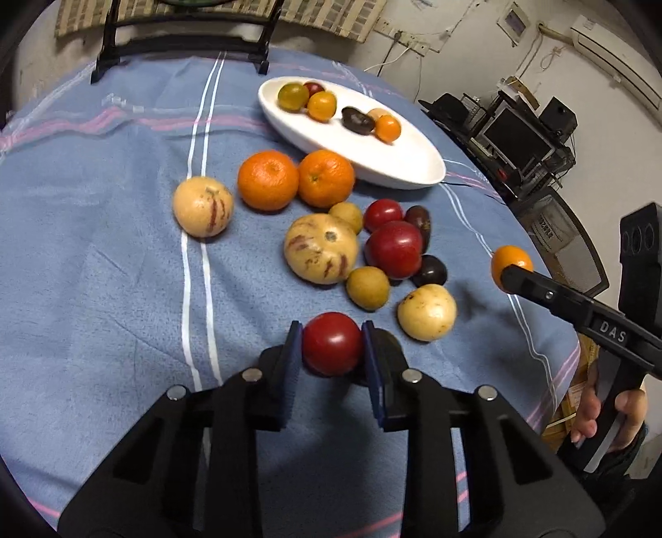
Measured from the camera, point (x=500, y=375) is 171mm away.
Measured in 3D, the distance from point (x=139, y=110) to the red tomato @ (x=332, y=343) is 316mm.
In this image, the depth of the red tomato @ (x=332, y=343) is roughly 111mm.
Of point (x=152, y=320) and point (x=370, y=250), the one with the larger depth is point (x=370, y=250).
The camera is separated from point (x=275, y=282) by 147mm.
